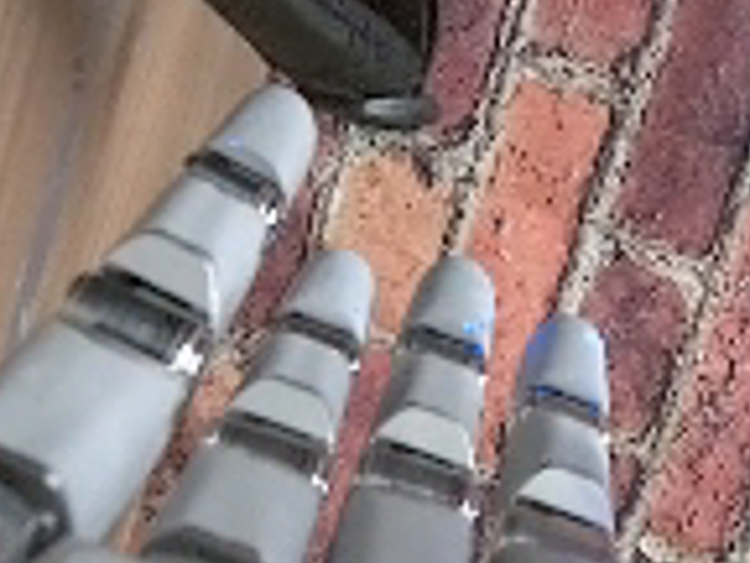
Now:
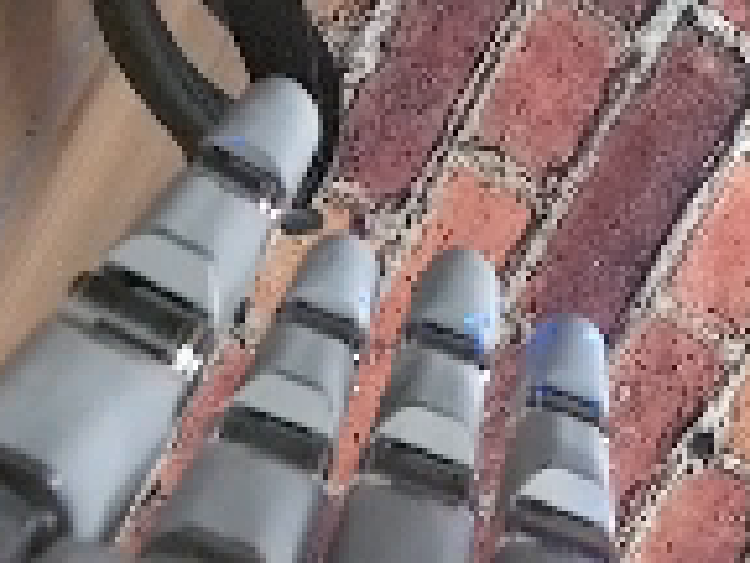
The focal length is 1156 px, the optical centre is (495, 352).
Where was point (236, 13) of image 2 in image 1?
out of view
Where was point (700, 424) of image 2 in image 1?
out of view
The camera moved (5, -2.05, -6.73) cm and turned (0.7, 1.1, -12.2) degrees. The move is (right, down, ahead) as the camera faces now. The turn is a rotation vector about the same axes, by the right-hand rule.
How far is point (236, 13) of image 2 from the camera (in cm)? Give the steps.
Match in image 1: out of view, so can't triangulate
Depth by eye ~ 35.8 cm
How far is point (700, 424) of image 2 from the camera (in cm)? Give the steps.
Match in image 1: out of view, so can't triangulate
Depth by eye ~ 69.8 cm
